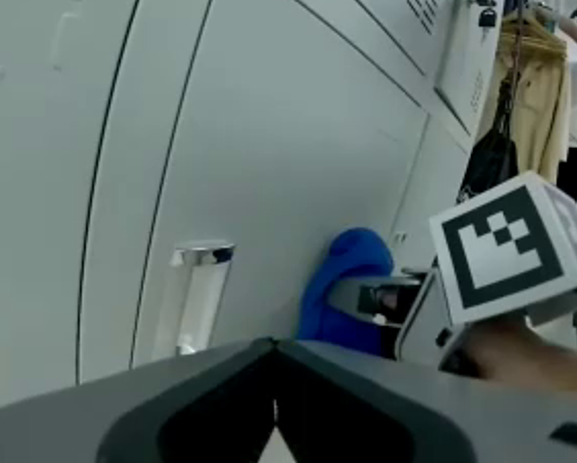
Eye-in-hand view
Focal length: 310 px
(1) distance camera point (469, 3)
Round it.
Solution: Its depth is about 31 centimeters.
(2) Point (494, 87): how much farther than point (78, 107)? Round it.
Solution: Roughly 104 centimeters farther from the camera.
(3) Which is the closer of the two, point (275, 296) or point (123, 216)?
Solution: Point (123, 216) is the nearer one.
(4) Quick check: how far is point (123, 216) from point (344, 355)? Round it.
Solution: ~11 centimeters
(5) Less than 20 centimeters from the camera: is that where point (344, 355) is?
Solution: yes
